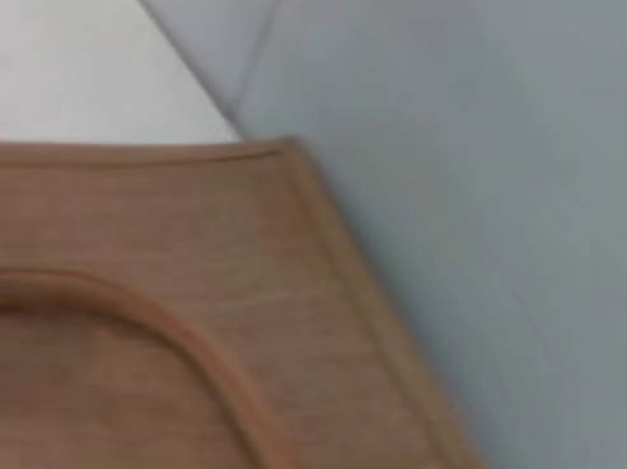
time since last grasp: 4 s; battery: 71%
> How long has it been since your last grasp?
It has been 4 seconds since my last grasp.
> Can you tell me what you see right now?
I see a blurry close-up of a brown item with a raised edge and a curved strip, next to plain grey and whitish surfaces.
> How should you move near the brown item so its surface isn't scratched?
Slowly, with only light contact.
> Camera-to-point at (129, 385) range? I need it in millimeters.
Around 312 mm
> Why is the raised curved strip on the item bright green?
The raised curved strip isn't green; it's brown.
